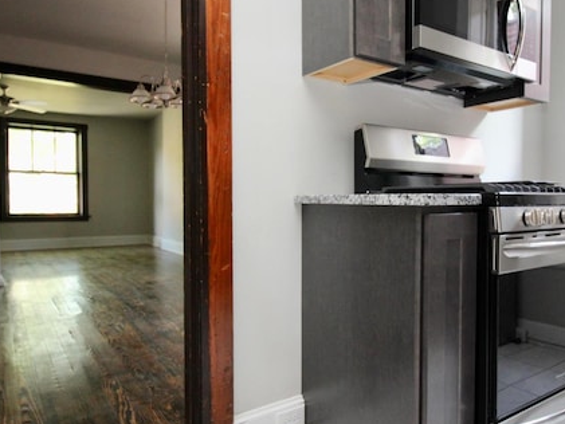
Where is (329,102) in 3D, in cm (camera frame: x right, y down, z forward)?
(19, -42, 180)

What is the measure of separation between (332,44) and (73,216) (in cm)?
857

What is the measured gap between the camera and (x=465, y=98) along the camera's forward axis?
2.21 meters

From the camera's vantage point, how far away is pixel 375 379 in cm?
137

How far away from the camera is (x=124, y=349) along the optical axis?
9.20 ft

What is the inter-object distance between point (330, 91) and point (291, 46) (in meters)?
0.22

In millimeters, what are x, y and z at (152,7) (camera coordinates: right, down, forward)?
(-1179, -1887, 4512)

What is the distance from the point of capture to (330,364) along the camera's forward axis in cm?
158

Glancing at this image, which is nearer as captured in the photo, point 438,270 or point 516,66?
point 438,270

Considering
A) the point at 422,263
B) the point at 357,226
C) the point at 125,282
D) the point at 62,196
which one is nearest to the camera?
the point at 422,263

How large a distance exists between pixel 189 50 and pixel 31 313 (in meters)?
3.10

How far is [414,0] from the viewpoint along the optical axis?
1529mm

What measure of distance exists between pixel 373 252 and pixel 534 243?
491mm

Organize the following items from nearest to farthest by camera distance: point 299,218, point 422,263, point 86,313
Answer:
point 422,263 → point 299,218 → point 86,313

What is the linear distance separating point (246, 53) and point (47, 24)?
420 centimetres

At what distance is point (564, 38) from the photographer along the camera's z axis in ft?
8.48

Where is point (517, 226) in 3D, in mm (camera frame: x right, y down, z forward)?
(679, 41, 1263)

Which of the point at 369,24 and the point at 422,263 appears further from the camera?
the point at 369,24

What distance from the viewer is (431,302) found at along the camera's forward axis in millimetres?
1208

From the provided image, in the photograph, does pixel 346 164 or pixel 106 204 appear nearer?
pixel 346 164

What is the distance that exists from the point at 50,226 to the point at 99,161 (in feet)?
4.80

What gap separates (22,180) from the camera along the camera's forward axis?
8.71m

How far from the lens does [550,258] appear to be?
4.51ft
